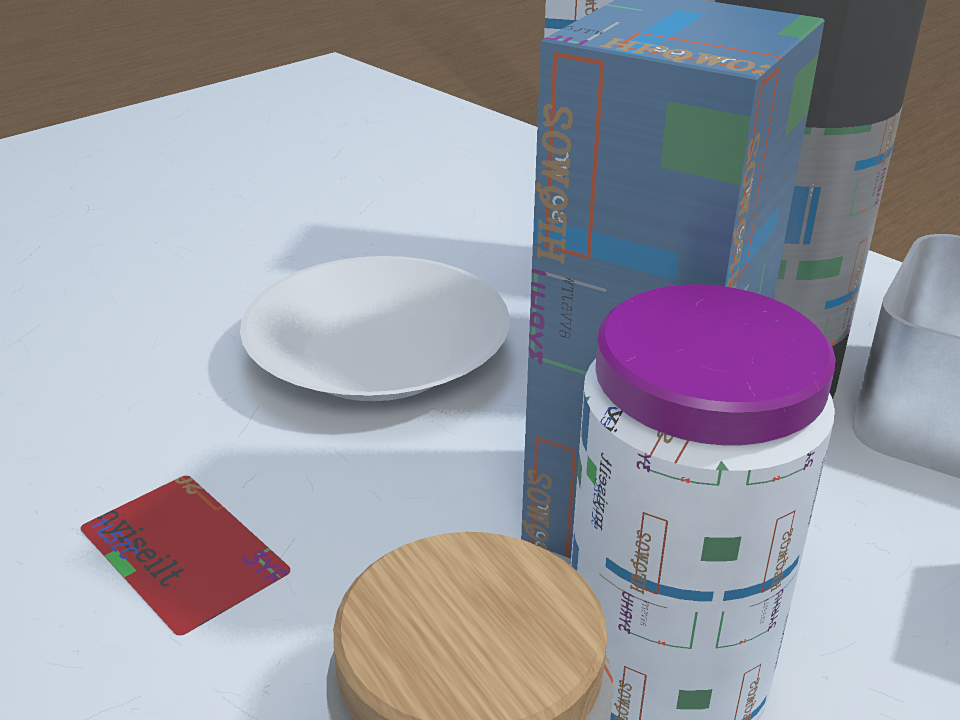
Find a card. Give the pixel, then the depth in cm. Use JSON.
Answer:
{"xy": [184, 553], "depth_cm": 45.6}

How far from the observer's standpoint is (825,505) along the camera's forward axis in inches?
19.18

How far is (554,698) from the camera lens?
0.800ft

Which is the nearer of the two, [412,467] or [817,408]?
[817,408]

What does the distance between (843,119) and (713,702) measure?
248 millimetres

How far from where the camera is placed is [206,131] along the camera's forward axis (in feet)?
2.832

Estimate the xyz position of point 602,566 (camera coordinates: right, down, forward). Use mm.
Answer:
(39, 66, 343)

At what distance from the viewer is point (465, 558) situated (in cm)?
28.1

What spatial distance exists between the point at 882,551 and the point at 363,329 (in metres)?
0.295

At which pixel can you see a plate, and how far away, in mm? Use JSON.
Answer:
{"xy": [375, 326], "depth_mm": 606}

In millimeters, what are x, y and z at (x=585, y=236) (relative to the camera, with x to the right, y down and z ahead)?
(37, -43, 374)

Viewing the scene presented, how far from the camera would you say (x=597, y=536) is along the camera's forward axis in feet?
1.117

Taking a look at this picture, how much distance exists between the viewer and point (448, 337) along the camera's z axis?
59.7 cm

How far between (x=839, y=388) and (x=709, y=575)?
10.82 inches

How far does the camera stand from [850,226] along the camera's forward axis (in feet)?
1.595

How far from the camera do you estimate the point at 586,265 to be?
1.246ft

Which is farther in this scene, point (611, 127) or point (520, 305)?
point (520, 305)

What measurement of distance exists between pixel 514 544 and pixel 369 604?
43 millimetres

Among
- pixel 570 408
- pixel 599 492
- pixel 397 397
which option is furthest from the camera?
pixel 397 397
